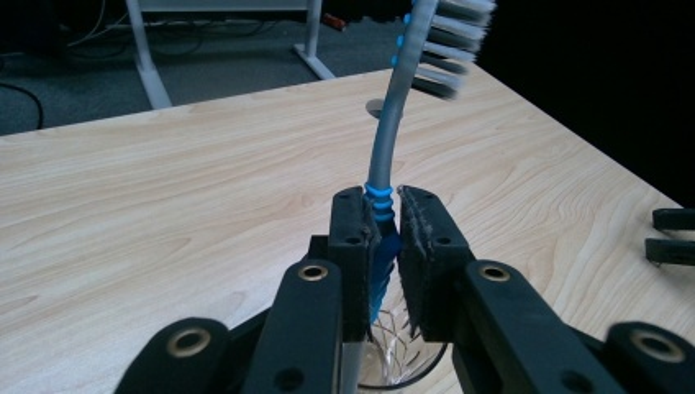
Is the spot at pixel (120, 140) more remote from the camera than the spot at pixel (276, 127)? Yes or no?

No

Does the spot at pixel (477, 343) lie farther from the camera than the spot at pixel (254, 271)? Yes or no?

No

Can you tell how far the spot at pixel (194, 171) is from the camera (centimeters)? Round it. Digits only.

33

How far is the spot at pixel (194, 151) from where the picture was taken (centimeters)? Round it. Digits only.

34

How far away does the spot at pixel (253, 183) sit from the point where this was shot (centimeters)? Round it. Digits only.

33

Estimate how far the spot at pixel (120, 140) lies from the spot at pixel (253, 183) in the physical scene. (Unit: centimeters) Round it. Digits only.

13

